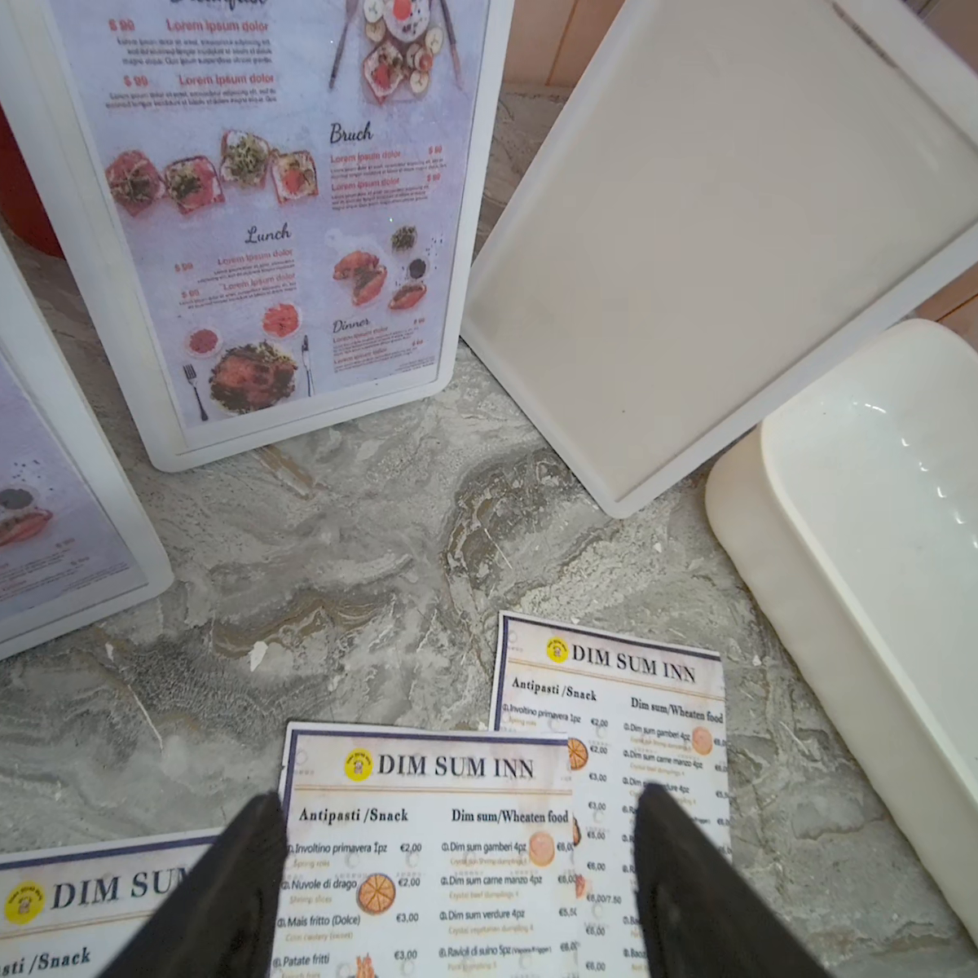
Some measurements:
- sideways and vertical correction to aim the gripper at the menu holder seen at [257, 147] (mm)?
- 69 mm to the left, then 104 mm up
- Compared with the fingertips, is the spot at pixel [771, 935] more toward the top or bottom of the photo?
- bottom
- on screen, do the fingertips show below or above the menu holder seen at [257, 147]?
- below
